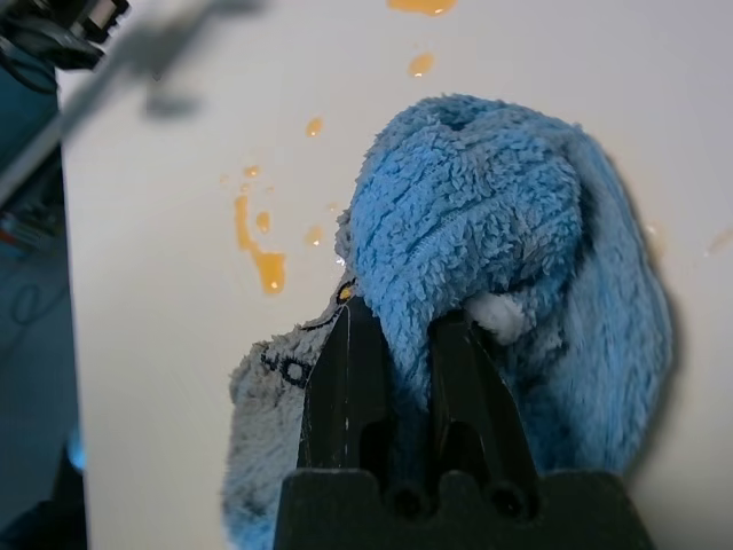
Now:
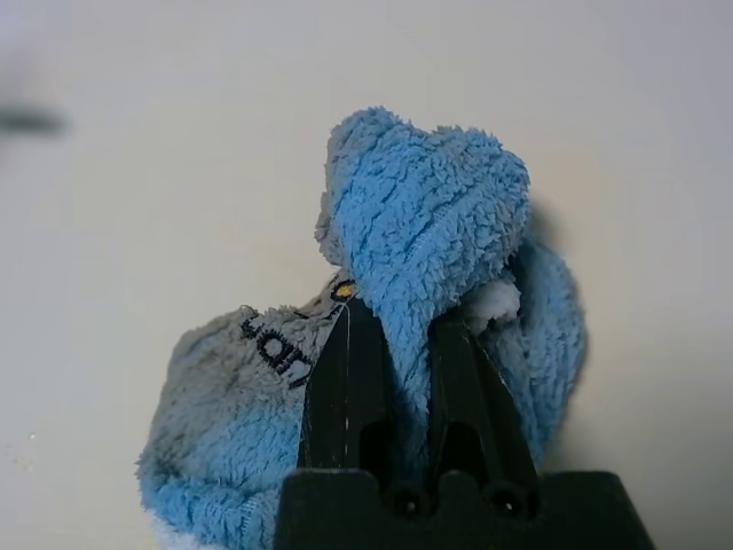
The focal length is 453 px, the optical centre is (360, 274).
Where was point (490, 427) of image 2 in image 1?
on the gripper
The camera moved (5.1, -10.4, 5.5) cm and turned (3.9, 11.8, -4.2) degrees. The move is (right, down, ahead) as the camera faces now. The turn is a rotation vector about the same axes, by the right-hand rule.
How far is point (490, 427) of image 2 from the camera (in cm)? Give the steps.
In image 1: it moves with the camera, so can't triangulate
Estimated depth ≈ 8.0 cm
